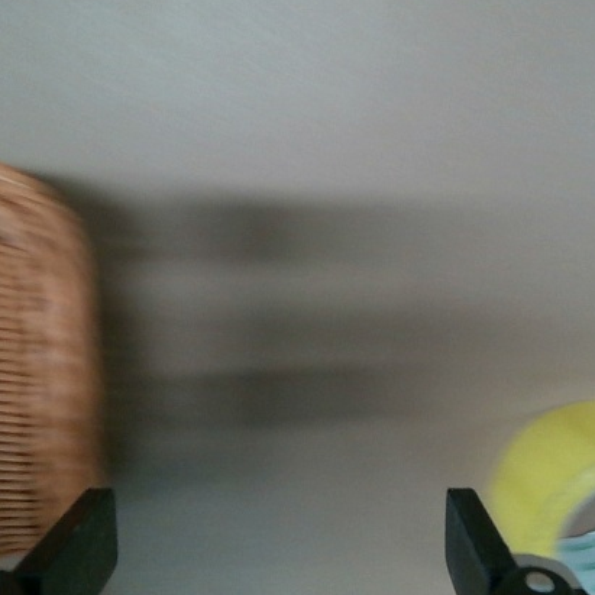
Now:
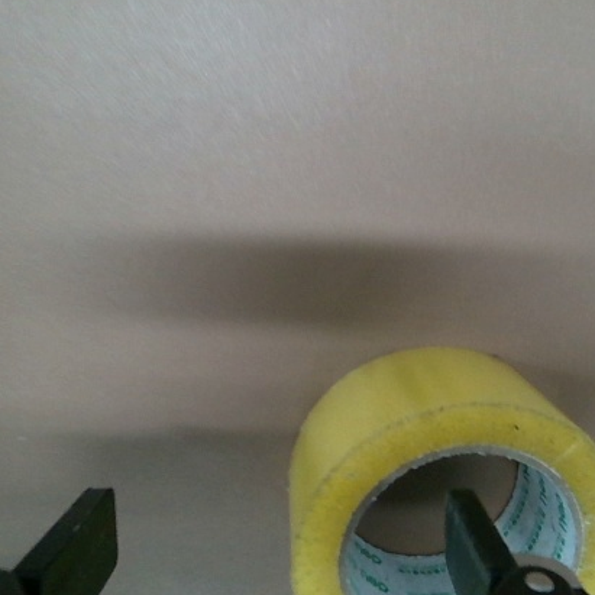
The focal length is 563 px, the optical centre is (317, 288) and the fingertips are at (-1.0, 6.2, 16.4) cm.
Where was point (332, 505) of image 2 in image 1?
[557, 518]
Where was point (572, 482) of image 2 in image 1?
out of view
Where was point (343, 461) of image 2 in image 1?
[562, 488]
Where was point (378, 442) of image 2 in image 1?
[585, 476]
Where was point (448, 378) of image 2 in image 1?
out of view
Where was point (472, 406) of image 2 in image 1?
out of view
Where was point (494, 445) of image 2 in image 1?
out of view
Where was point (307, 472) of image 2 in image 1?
[524, 494]
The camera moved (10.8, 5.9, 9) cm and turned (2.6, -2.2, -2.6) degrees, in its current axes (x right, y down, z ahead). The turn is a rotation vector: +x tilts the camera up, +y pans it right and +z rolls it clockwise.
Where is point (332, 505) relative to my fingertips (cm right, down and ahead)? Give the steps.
Same point in image 1: (557, 518)
Lens distortion: small
With the camera's turn undone = (557, 518) rotated by (-2.6, 2.2, 2.6) degrees = (576, 564)
Parallax in x = 576 − 332 = 244 px
Pixels from centre = 576 − 317 = 259 px
Depth = (focal length × move right − pixels from centre × move ahead) / parallax = (563 × 10.8 − 259 × 9) / 244 = (6080.4 − 2331) / 244 = 3749.4 / 244 = 15.4 cm
Right of the camera = (x − centre x) × depth / focal length = (332 − 317) × 15.4 / 563 = 0.4 cm
Down from the camera = (y − centre y) × depth / focal length = (505 − 288) × 15.4 / 563 = 5.9 cm
Offset = (right, down, depth) − fingertips = (0.4, 5.9, 15.4) − (-1.0, 6.2, 16.4) = (1.4, -0.3, -1.0) cm
Between the fingers? yes
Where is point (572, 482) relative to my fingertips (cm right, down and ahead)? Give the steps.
Same point in image 1: out of view, so can't triangulate
Estimated depth ≈ 15.7 cm
Right of the camera = (x − centre x) × depth / focal length = (572 − 317) × 15.7 / 563 = 7.1 cm
Down from the camera = (y − centre y) × depth / focal length = (482 − 288) × 15.7 / 563 = 5.4 cm
Offset = (right, down, depth) − fingertips = (7.1, 5.4, 15.7) − (-1.0, 6.2, 16.4) = (8.1, -0.8, -0.7) cm
Between the fingers? no
